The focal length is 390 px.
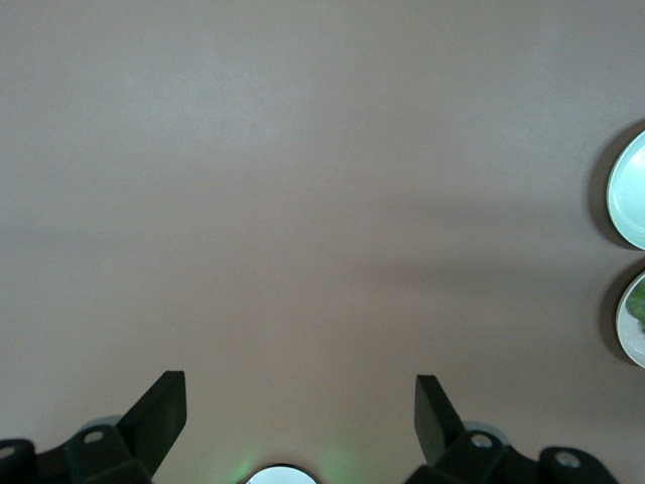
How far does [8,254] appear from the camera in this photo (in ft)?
2.056

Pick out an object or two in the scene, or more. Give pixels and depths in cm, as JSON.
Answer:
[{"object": "beige-pink plate", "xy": [627, 328], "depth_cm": 60.1}]

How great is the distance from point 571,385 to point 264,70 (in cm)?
70.0

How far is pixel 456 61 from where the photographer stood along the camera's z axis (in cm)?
53.8

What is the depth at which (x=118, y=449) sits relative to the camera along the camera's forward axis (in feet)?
0.327

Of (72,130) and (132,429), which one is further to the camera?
(72,130)

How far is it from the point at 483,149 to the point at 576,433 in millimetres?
516

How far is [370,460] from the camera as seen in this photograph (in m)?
0.692

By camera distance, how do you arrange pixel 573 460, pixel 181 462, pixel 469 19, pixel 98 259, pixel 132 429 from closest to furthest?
pixel 573 460
pixel 132 429
pixel 469 19
pixel 98 259
pixel 181 462

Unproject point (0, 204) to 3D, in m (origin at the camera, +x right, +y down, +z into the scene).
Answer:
(-0.510, -0.066, 0.607)

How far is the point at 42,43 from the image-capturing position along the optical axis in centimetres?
55.0

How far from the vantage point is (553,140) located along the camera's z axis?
0.558 m

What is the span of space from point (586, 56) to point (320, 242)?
450 millimetres

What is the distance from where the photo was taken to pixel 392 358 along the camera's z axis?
2.121ft

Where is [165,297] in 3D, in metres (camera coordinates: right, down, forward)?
(-0.261, 0.084, 0.636)

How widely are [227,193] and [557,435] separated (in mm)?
689

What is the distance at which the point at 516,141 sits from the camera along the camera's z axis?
0.561m

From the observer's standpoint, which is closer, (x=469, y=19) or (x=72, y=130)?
(x=469, y=19)
